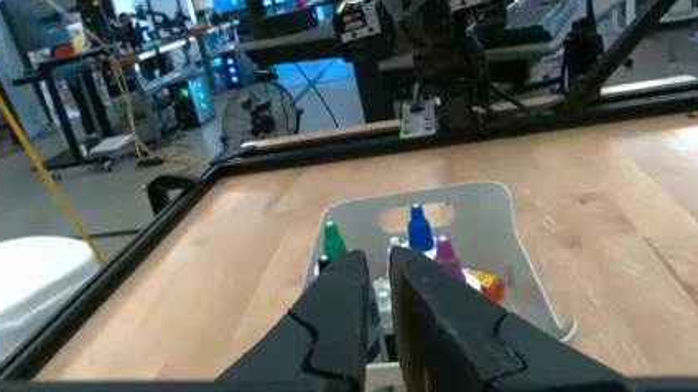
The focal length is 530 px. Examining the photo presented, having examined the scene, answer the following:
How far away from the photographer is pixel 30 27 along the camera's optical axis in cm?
360.3

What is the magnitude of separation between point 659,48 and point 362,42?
336.8 cm

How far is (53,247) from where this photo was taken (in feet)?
4.060

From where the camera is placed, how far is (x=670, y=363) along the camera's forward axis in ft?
1.081

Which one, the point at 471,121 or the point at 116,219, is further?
the point at 116,219

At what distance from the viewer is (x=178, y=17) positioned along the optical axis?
439.8 cm

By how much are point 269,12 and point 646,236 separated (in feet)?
3.120

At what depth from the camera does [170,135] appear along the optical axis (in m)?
4.050

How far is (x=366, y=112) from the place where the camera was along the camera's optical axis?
115.3 centimetres

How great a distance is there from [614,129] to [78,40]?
12.768 feet

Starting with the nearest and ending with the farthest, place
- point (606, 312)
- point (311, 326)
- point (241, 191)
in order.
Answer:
point (311, 326), point (606, 312), point (241, 191)

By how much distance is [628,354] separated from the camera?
1.121 feet

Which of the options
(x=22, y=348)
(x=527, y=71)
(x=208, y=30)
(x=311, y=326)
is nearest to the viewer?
(x=311, y=326)

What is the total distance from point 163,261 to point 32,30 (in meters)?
3.874

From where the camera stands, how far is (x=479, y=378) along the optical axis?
0.064m

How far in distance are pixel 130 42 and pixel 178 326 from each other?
12.804ft

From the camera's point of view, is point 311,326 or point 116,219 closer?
point 311,326

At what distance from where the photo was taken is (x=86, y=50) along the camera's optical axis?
367.6cm

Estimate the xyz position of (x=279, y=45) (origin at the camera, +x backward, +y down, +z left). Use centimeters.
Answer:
(-119.8, -34.4, 16.1)

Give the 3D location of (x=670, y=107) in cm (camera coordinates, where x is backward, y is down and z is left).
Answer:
(-69.9, -11.4, -41.4)

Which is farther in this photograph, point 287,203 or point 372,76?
point 372,76

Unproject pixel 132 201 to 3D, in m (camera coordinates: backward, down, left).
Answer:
(-3.046, 0.033, 1.260)

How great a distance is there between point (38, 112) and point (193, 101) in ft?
4.810
